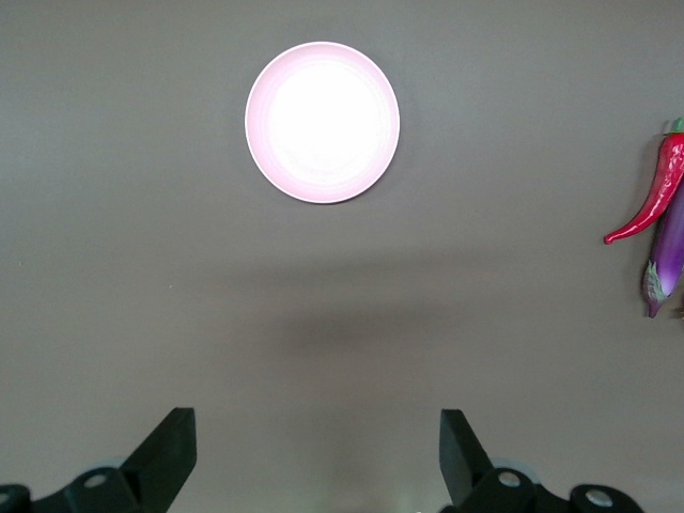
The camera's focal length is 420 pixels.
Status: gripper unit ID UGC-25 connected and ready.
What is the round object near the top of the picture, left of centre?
It is a plate.
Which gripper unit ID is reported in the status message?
The reported gripper unit ID is UGC-25.
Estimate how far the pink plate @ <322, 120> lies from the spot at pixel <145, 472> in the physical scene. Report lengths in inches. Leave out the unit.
19.2
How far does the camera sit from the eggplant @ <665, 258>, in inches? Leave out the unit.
21.3
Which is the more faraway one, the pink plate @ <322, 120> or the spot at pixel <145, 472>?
pink plate @ <322, 120>
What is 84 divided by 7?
12
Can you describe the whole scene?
A pale pink plate with a bright, washed-out centre sits on a plain grey surface. A red chili pepper and a purple eggplant lie at the right edge, partly cut off. Two black gripper jaws reach in from the bottom corners.
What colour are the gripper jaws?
Black
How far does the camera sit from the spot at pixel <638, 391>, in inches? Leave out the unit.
24.1
